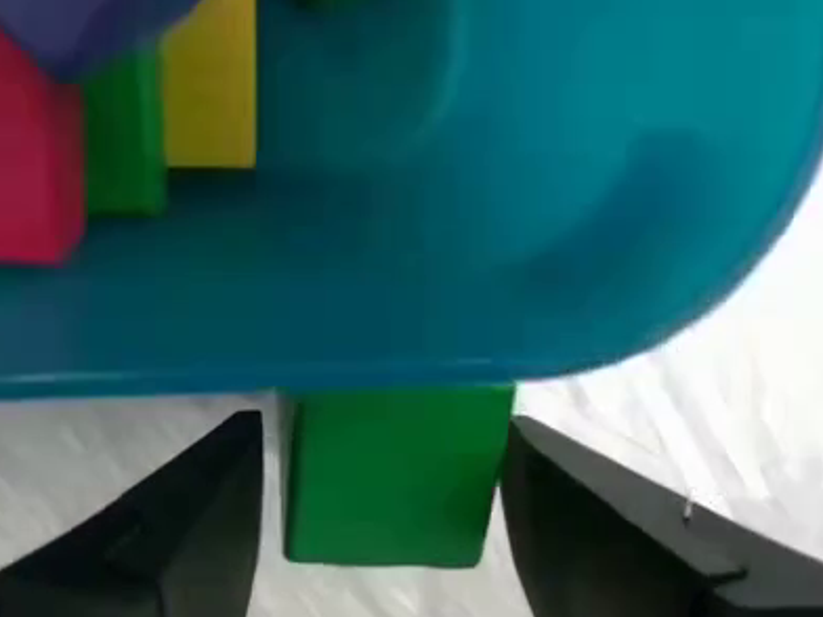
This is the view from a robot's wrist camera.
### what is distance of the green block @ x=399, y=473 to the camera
About 98 millimeters from the camera.

